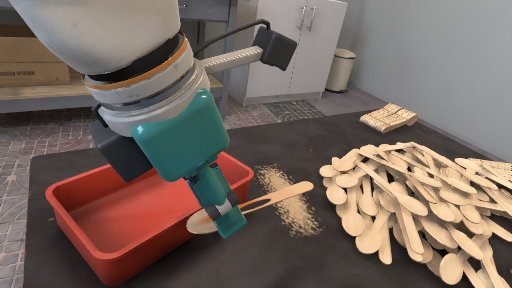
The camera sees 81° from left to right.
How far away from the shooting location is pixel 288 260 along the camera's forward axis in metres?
0.359

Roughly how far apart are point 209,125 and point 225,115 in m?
1.919

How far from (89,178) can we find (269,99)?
2142 millimetres

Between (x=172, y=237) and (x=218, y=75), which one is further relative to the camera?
(x=218, y=75)

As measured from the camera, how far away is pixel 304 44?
2290 mm

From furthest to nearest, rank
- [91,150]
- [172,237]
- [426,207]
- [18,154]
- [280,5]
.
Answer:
[280,5] → [18,154] → [91,150] → [426,207] → [172,237]

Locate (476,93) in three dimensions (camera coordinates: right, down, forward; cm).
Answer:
(165.3, -37.9, 225.4)

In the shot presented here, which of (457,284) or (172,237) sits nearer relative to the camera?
(172,237)

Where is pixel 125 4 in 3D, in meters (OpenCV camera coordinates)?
(-0.063, -0.067, 0.145)

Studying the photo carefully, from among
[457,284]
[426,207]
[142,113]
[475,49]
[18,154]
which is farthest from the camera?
[475,49]

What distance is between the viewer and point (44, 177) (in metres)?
0.421

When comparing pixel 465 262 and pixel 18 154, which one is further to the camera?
pixel 18 154

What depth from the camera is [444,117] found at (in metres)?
2.475

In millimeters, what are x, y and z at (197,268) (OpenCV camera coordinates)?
(-65, 138, 332)

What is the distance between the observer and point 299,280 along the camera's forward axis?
1.108 feet

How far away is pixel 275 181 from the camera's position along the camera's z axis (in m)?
0.490

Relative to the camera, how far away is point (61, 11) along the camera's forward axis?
0.425 feet

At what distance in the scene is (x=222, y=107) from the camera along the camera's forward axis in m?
2.041

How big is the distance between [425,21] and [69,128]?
9.006 ft

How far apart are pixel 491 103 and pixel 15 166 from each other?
294.6 cm

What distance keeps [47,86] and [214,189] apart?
5.681ft

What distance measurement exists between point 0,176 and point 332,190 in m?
1.475

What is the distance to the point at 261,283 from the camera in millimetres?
328
